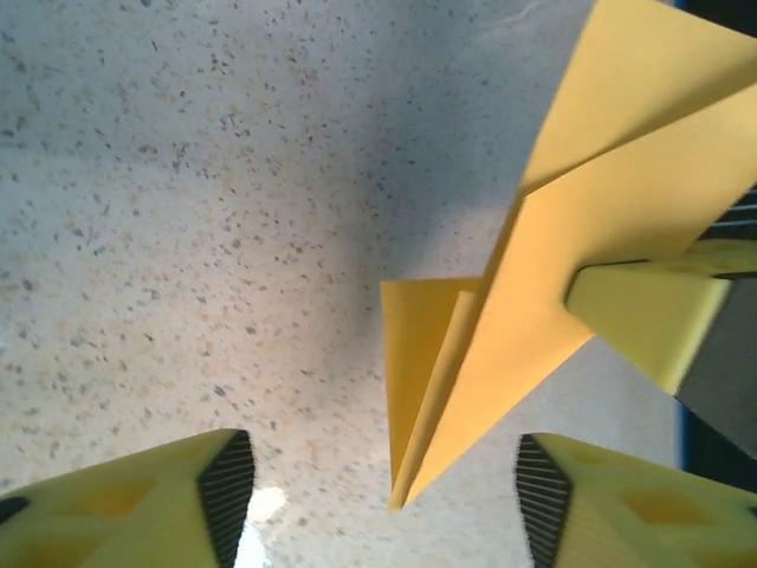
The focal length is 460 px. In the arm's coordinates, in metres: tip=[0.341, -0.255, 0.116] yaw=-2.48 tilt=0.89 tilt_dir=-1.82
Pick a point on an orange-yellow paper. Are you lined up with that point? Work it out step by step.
Orange-yellow paper: pixel (645, 153)
Spot straight below the gripper: (186, 379)
Gap right in the image ≈ 0.080 m
Gap up in the image ≈ 0.073 m
Image right, in the arm's axes = (cos(yaw), sin(yaw)) = (cos(-2.48), sin(-2.48)) = (-0.789, -0.614)
Image up, in the arm's axes = (-sin(yaw), cos(yaw)) = (0.614, -0.789)
Move = gap right · image right + gap up · image up = 0.080 · (-0.789, -0.614) + 0.073 · (0.614, -0.789) = (-0.018, -0.107) m
Target = tip + move = (0.341, -0.255) + (-0.018, -0.107) = (0.323, -0.362) m
Distance to move = √((-0.018)² + (-0.107)²) = 0.109 m
Lined up (within 0.02 m)? 0.109 ≥ 0.02, so no
